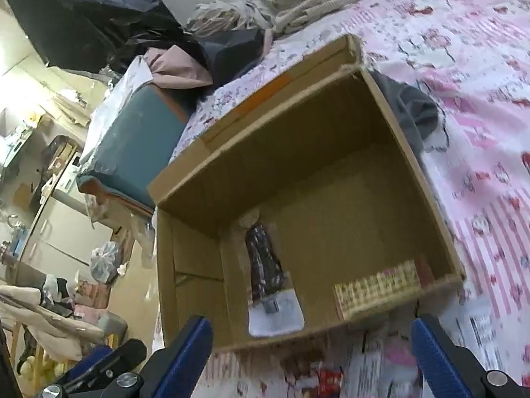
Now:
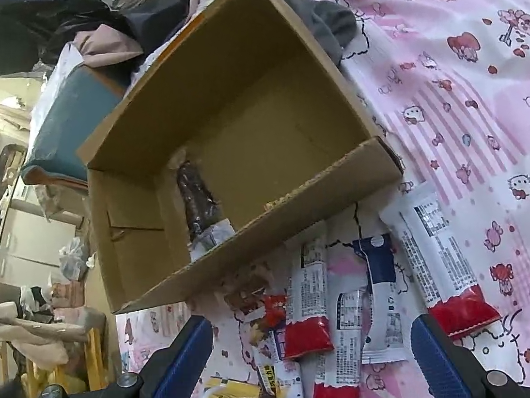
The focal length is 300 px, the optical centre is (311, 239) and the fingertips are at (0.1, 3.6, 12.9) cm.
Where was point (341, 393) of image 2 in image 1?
out of view
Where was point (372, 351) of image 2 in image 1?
out of view
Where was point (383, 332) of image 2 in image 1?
out of view
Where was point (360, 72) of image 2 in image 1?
[437, 172]
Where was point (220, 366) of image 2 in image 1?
out of view
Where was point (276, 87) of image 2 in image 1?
[357, 172]
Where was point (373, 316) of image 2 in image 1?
out of view
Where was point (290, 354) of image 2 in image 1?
out of view
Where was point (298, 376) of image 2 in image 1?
out of view
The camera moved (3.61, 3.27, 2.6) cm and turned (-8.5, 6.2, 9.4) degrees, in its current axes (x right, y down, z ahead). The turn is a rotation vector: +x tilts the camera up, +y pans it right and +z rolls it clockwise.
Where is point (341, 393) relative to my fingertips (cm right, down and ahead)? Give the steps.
Same point in image 1: out of view, so can't triangulate
Depth by eye ≈ 18.7 cm
Right of the camera ≈ 2.1 cm
Down from the camera ≈ 10.7 cm
From the fingertips = (right, down, depth) - fingertips = (2.1, 10.7, 18.7) - (0.1, 3.6, 12.9) = (2.0, 7.1, 5.8) cm
Would the fingertips close on that exact spot? no
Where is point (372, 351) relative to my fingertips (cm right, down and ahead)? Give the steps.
Same point in image 1: out of view, so can't triangulate
Depth by eye ≈ 18.4 cm
Right of the camera ≈ 4.0 cm
Down from the camera ≈ 7.3 cm
From the fingertips = (right, down, depth) - fingertips = (4.0, 7.3, 18.4) - (0.1, 3.6, 12.9) = (3.9, 3.7, 5.5) cm
Would the fingertips close on that exact spot? no
